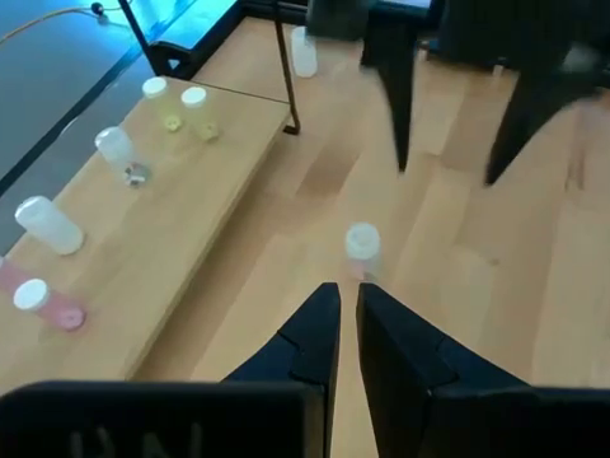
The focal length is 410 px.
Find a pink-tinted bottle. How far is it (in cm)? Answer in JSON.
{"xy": [37, 299], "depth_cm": 32.7}
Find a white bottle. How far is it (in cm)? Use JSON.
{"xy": [41, 216], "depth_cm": 37.7}
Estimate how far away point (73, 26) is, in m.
2.350
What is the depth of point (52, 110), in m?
1.980
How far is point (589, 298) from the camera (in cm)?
39.6
